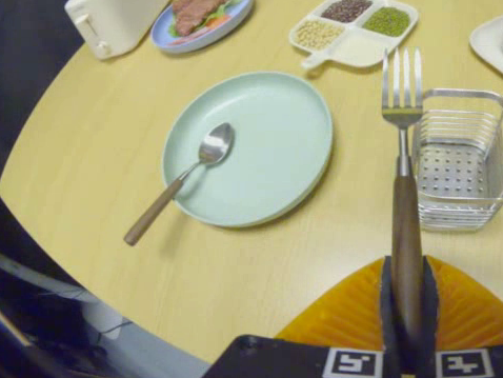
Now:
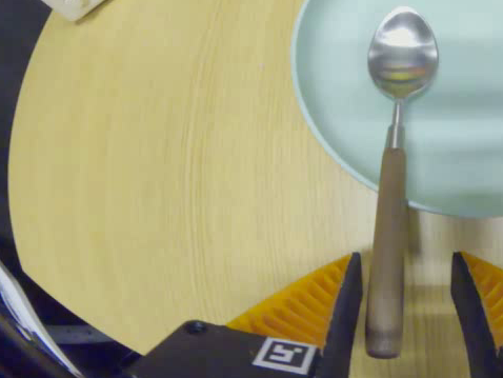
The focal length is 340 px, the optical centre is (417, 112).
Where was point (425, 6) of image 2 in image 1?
[238, 124]
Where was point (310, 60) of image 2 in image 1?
[177, 137]
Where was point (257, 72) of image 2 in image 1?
[165, 135]
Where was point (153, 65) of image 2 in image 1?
[129, 112]
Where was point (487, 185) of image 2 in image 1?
[210, 215]
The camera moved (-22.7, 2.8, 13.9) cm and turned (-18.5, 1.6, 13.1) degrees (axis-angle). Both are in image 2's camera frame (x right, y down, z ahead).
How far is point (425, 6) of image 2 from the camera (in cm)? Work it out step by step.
Same point in image 1: (238, 124)
Lens distortion: too large to triangulate
Estimated depth ≈ 20.4 cm
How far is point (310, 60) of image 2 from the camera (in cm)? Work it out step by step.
Same point in image 1: (177, 137)
Lens distortion: too large to triangulate
Estimated depth ≈ 17.9 cm
